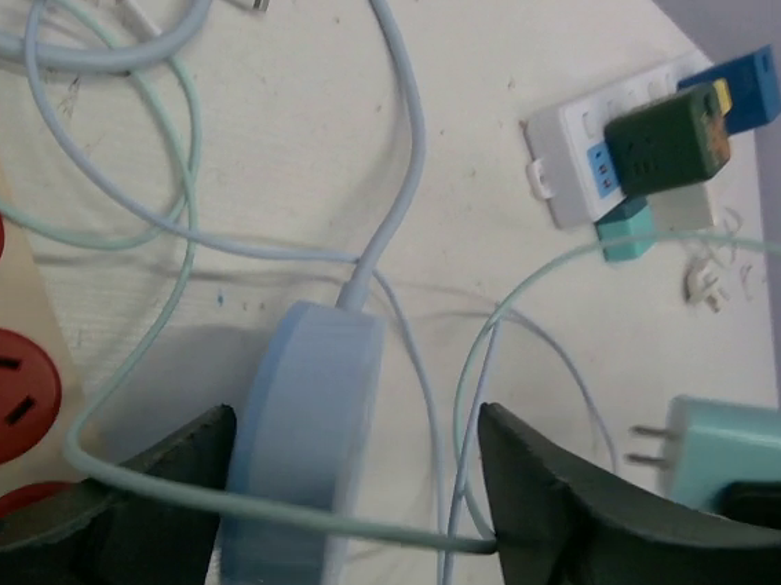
[request] Lateral offset direction of the teal adapter seen at x=719, y=443 relative to the TCP: left or right?
[reply] right
[request] Is the white power strip seen at x=569, y=171 at a distance of less than 60 centimeters from the tips of the gripper fingers?
[reply] yes
